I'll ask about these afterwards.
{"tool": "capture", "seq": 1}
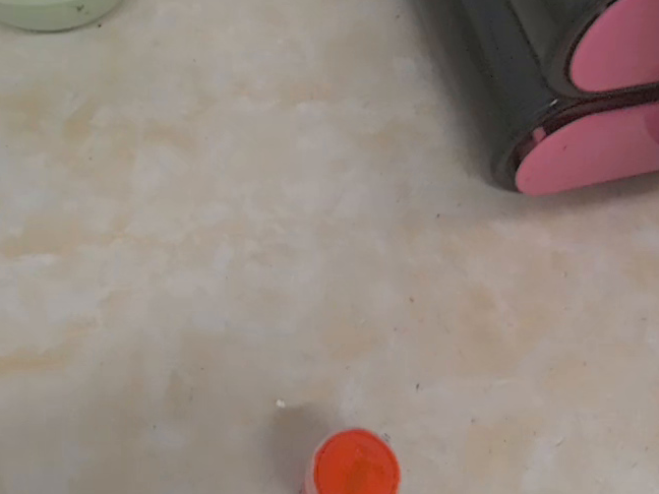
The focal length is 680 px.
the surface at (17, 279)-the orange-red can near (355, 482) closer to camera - The orange-red can near (355, 482).
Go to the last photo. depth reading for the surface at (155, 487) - 24.4 cm.
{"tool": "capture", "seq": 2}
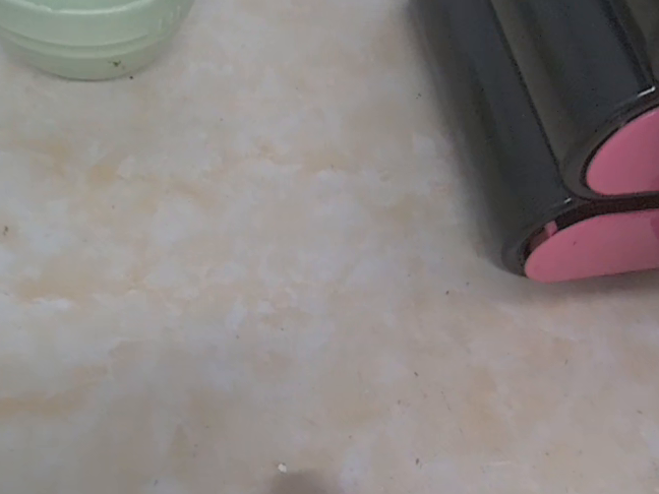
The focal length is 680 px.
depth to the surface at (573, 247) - 31.5 cm.
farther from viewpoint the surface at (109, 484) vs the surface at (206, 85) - The surface at (206, 85).
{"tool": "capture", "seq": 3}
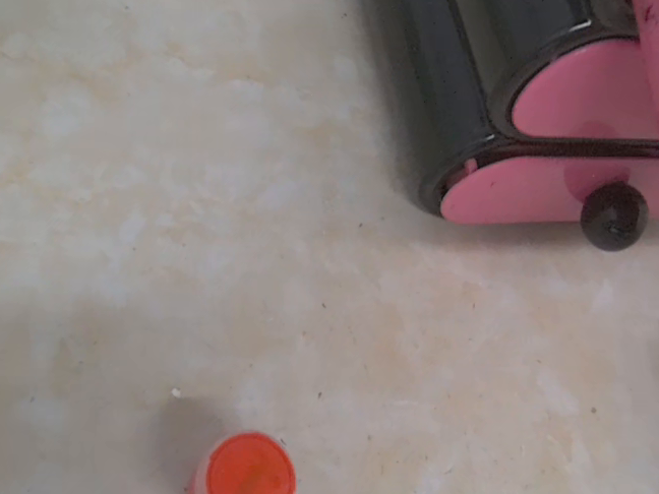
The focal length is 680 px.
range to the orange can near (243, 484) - 21.4 cm.
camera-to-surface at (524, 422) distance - 30.1 cm.
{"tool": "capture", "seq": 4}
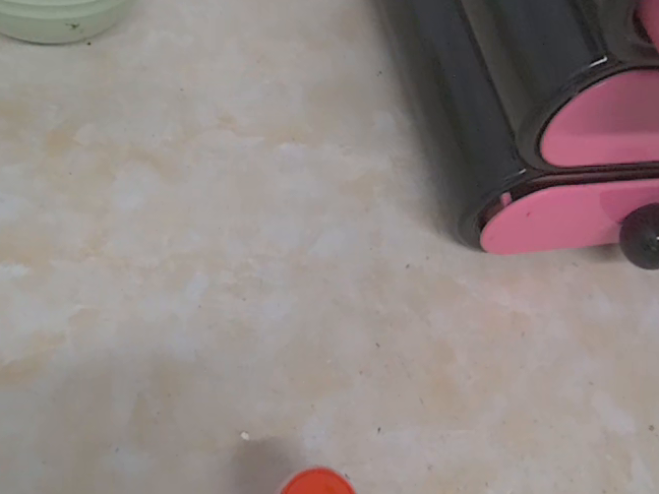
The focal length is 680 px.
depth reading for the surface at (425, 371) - 30.3 cm.
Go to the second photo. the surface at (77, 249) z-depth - 29.5 cm.
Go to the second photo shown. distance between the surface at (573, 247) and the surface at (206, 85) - 19.2 cm.
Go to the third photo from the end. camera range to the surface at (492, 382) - 30.5 cm.
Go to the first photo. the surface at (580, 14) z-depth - 26.0 cm.
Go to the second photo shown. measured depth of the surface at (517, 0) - 30.4 cm.
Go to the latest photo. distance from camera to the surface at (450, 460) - 28.5 cm.
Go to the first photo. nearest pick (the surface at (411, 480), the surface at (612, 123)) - The surface at (411, 480).
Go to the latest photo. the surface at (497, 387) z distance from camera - 30.9 cm.
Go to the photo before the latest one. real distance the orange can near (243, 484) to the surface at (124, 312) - 8.1 cm.
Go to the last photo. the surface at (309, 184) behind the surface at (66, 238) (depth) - 4.8 cm.
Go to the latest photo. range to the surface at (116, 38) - 34.8 cm.
